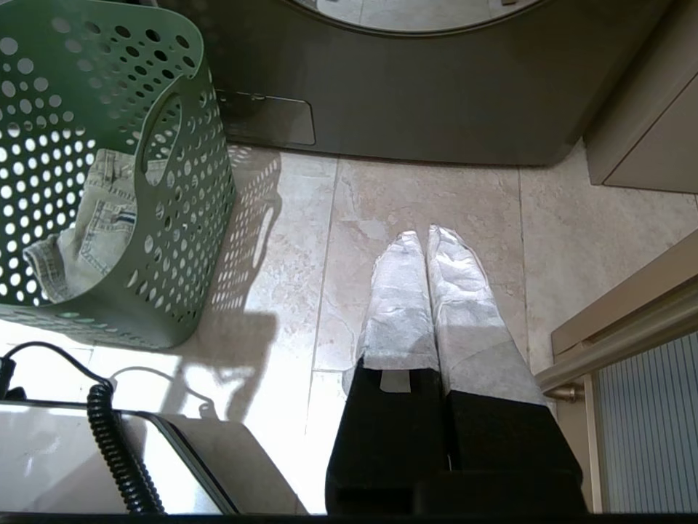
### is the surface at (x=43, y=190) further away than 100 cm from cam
no

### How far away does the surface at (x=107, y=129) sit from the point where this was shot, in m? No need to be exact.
It's about 0.75 m away.

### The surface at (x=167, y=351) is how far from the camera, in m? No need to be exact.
Its depth is about 0.72 m.

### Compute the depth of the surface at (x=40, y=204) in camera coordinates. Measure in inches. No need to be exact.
27 in, roughly.

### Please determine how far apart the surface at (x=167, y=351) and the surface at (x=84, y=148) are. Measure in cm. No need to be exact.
About 33 cm apart.

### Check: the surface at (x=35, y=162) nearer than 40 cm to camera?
no

